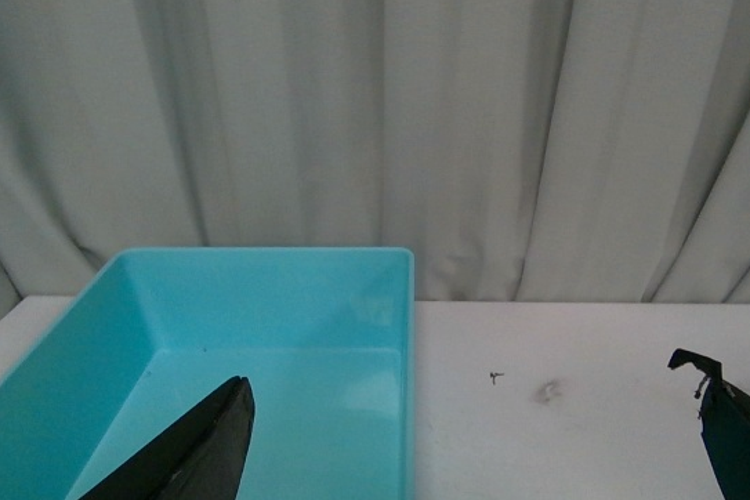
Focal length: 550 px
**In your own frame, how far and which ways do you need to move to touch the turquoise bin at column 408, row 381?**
1 cm left, 16 cm down and 18 cm forward

